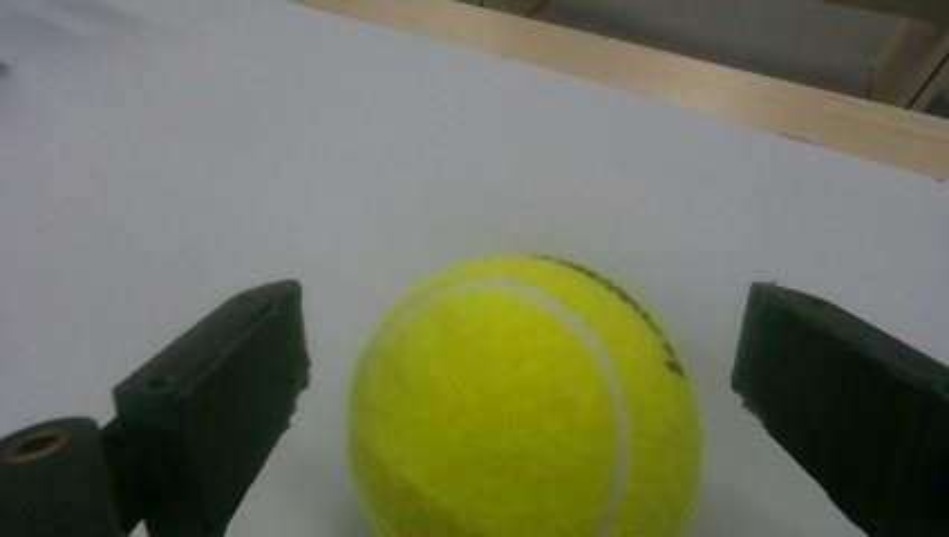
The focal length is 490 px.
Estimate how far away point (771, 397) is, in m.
0.089
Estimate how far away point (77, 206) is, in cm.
18.9
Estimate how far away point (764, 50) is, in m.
1.728
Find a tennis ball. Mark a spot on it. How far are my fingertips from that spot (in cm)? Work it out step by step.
Where the fingertips would meet: pixel (512, 305), depth ≈ 11.2 cm
Tennis ball: pixel (524, 435), depth ≈ 7.0 cm
Forward = object depth − fingertip depth = 7.0 − 11.2 = -4.2 cm
Right of the fingertips ≈ -0.2 cm
Down from the fingertips ≈ 1.6 cm
Total distance = √(forward² + right² + down²) = √((-4.2)² + (-0.2)² + 1.6²) = 4.5 cm
